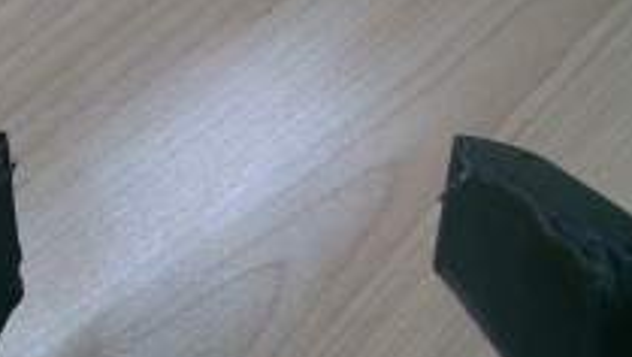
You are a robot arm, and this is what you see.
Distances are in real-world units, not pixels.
Measured point to point, point [228, 255] and point [397, 207] are 0.043 m apart.
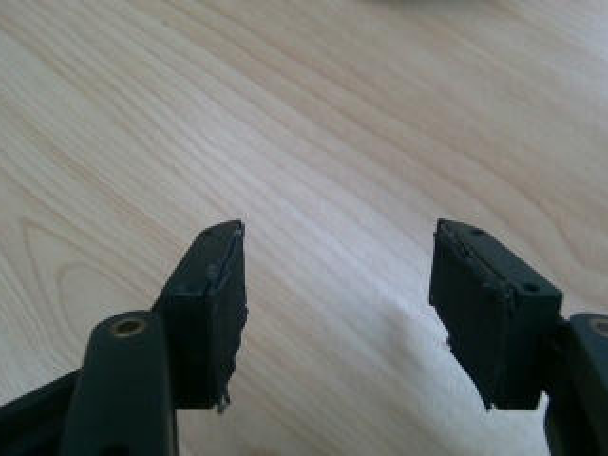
Measured point to point, point [293, 124] and point [601, 240] are 0.123 m apart.
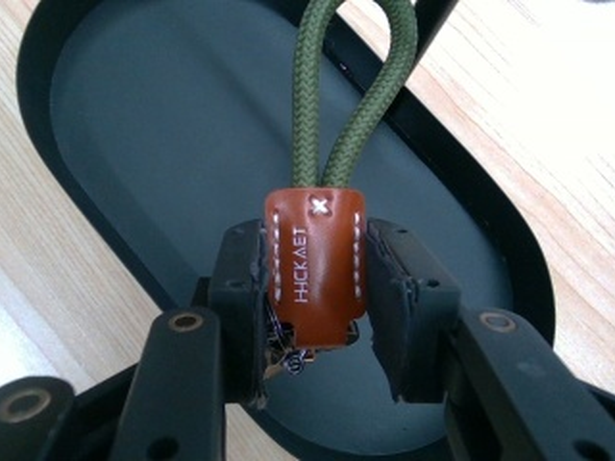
Measured point to point, point [156, 164] and point [529, 335] are 0.193 m apart.
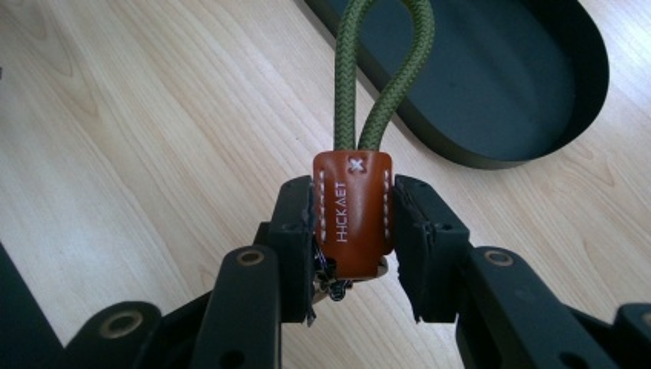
Measured point to point, point [625, 126] and point [403, 162] are 0.182 m apart.
